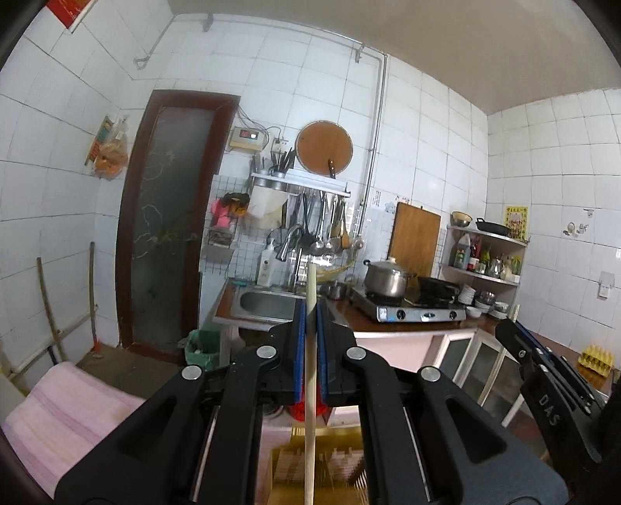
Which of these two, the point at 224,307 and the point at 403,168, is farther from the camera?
the point at 403,168

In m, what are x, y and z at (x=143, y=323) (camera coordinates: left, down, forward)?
(1.191, 0.542, 1.341)

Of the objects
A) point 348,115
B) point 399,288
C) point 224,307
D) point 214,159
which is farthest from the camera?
point 348,115

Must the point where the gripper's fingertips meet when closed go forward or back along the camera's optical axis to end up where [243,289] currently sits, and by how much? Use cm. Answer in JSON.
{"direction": "forward", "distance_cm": 110.2}

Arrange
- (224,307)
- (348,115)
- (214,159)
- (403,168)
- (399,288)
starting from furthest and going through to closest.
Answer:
(403,168) > (348,115) > (214,159) > (399,288) > (224,307)

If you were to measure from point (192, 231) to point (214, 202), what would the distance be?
0.741 feet

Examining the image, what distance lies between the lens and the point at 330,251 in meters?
1.439

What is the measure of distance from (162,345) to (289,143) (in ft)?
5.383

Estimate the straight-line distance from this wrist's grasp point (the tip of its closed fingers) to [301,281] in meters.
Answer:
1.306

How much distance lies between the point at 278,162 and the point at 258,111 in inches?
15.03

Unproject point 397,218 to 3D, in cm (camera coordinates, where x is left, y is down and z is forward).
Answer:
(-60.4, -20.3, 158.6)

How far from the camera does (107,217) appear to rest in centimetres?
117.5

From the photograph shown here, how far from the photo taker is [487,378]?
3.418 ft

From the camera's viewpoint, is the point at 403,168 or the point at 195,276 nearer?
the point at 195,276

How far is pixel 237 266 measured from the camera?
140.2cm

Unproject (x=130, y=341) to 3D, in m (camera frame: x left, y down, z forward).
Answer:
(1.338, 0.701, 1.315)

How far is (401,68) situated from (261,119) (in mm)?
1275

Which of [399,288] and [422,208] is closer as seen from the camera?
[399,288]

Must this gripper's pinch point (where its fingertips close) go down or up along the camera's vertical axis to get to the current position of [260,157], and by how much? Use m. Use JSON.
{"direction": "up", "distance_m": 0.564}

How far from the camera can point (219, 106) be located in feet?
4.099

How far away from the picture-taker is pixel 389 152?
1.532 metres

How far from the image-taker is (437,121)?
1.609 meters

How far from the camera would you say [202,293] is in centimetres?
138.2

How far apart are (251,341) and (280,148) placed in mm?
1068

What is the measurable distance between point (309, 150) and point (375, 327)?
1072 mm

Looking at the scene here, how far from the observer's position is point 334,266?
150.2cm

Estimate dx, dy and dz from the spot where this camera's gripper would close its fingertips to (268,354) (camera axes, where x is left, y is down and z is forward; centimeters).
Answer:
(1.4, 0.2, -5.6)
